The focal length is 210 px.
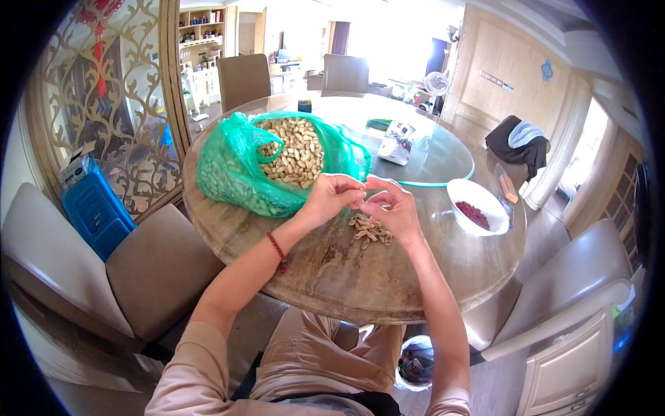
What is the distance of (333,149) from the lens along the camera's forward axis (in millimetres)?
461

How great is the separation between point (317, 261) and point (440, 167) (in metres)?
0.54

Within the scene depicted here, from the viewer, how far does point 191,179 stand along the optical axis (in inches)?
20.59

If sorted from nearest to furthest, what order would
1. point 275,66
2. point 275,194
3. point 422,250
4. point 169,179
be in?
point 422,250, point 275,194, point 169,179, point 275,66

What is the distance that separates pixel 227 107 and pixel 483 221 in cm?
163.0

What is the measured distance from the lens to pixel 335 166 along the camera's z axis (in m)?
0.44

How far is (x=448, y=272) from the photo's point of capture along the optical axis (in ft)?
1.23

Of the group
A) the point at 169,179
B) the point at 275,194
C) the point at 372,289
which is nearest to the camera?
the point at 372,289

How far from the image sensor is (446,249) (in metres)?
0.42

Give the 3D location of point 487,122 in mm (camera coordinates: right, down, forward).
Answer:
(1917, -1077, 1813)

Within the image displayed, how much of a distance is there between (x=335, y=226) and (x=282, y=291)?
17.2cm

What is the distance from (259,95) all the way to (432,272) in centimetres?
158.4

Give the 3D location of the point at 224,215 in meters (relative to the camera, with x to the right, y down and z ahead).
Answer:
(-0.227, 0.004, 0.440)

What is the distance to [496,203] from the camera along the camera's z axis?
46.1 centimetres

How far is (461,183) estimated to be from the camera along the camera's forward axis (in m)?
0.51

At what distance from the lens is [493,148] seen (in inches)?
43.40

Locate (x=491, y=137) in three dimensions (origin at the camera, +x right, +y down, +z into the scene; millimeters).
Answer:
(1215, -554, 1141)

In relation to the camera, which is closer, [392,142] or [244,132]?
[244,132]

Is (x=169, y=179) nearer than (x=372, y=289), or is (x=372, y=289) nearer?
(x=372, y=289)

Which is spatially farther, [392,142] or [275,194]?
[392,142]

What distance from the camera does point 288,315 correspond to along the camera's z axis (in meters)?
0.56

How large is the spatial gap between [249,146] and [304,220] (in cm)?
19.5

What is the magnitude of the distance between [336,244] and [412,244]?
0.492ft
